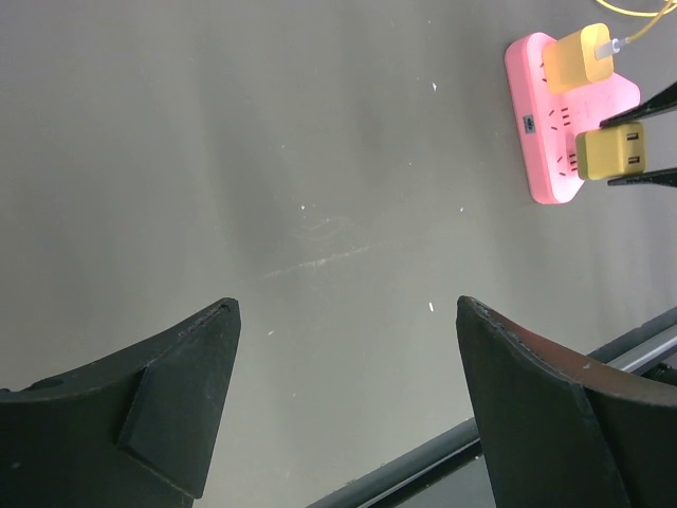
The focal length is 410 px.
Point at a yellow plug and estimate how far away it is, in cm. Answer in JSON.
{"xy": [609, 152], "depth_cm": 32.0}
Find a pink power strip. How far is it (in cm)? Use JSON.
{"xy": [551, 121], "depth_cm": 35.9}
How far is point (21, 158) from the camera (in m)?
0.23
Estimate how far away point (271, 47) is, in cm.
28.4
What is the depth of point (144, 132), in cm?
25.3
